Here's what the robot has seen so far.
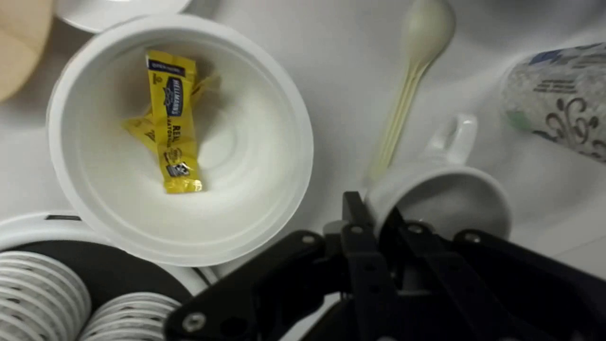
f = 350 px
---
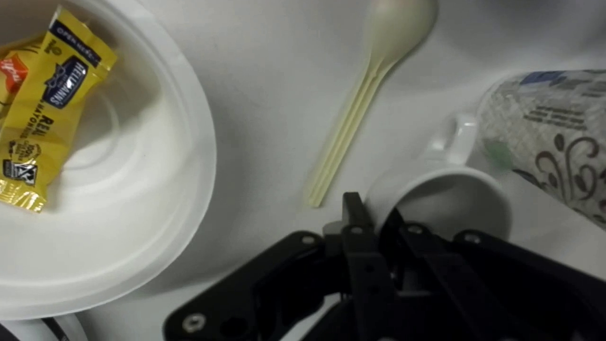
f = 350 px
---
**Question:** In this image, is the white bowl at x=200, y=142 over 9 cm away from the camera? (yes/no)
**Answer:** yes

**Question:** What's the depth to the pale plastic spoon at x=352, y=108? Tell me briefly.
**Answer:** Looks like 20.6 cm.

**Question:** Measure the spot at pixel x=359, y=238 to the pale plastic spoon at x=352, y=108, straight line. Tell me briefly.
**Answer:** About 10.4 cm apart.

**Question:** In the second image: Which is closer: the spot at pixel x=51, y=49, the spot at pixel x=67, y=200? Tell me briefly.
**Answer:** Going with the spot at pixel x=51, y=49.

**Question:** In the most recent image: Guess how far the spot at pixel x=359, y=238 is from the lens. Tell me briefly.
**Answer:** Looks like 12.3 cm.

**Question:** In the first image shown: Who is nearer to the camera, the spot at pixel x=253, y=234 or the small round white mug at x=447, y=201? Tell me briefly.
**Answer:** Should be the small round white mug at x=447, y=201.

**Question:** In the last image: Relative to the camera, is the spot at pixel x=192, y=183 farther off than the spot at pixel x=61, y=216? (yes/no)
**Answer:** no

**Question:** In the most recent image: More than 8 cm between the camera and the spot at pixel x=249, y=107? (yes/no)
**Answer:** yes

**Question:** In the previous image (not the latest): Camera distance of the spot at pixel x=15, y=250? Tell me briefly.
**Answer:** It's about 23.4 cm away.

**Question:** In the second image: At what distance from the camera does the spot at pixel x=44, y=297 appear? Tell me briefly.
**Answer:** The depth is 15.5 cm.

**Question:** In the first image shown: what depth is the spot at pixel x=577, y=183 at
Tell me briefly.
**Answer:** I'd say 32.7 cm.

